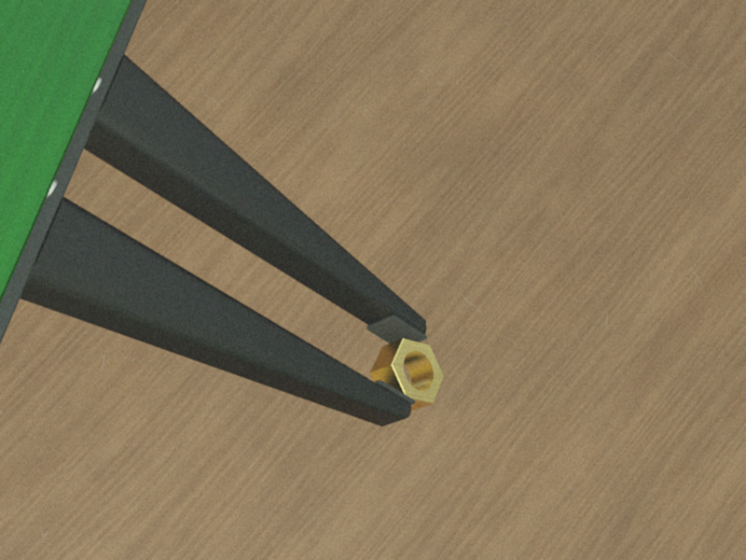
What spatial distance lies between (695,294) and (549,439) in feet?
0.333

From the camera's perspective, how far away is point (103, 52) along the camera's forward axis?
28.8 cm

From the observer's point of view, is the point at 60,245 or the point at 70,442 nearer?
the point at 60,245

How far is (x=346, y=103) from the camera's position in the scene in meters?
0.576

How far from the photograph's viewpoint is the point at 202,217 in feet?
1.051

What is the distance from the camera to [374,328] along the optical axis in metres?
0.351

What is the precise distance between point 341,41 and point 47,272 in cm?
34.7

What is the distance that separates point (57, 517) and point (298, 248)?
25.3 cm

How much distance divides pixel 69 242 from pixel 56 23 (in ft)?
0.182

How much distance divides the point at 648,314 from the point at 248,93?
9.04 inches

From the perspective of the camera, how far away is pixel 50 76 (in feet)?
0.901

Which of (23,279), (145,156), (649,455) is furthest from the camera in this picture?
(649,455)

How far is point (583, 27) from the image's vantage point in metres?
0.587

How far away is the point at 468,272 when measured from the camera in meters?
0.547

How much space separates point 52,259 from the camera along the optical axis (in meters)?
0.269

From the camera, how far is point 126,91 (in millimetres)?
299

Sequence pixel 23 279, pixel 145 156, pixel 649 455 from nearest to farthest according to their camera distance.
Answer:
pixel 23 279 → pixel 145 156 → pixel 649 455

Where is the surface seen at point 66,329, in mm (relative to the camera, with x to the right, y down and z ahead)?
(-148, 24, 541)

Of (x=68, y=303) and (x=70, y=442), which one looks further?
(x=70, y=442)

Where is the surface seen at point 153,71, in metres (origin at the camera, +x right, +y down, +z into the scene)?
(-0.114, -0.108, 0.583)

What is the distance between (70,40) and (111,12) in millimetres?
17

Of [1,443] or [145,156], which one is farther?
[1,443]

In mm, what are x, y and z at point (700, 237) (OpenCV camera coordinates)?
(161, -21, 551)
